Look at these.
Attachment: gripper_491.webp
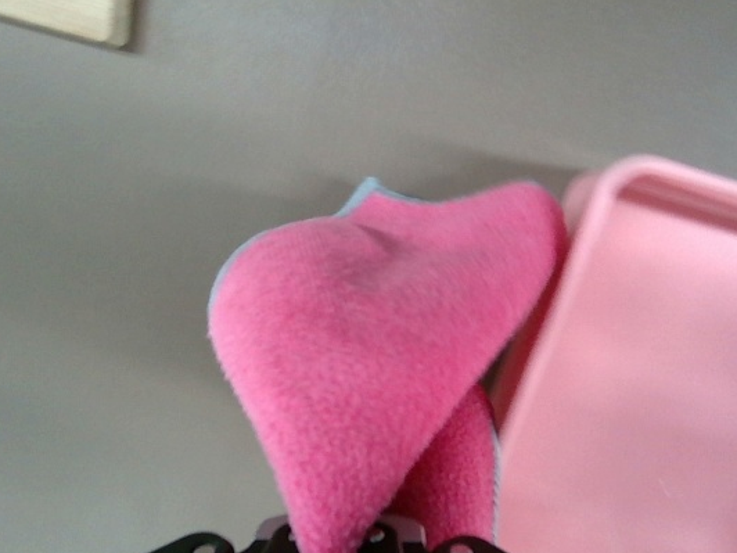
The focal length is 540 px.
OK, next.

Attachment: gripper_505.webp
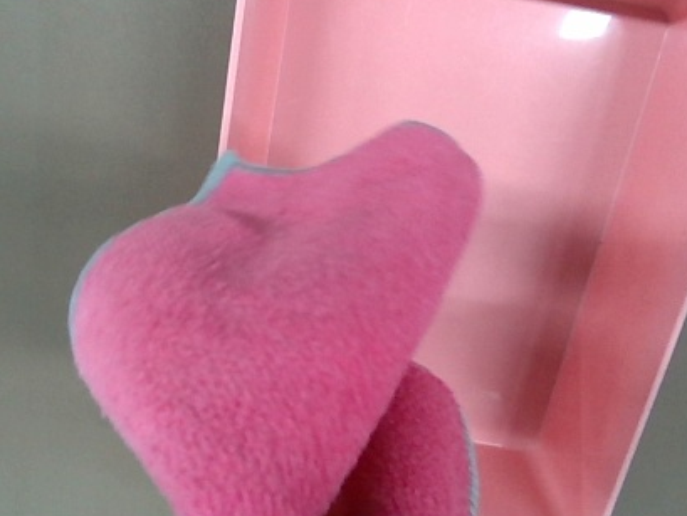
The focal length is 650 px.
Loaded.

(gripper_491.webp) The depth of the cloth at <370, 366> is thirteen centimetres.
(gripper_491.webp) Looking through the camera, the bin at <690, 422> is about twenty-nine centimetres away.
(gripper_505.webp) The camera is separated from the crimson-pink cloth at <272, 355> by thirteen centimetres.
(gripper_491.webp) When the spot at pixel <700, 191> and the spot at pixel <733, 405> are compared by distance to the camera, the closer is the spot at pixel <700, 191>.
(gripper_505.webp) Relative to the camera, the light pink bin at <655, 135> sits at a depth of thirty-eight centimetres.
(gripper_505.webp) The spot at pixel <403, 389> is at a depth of nineteen centimetres.
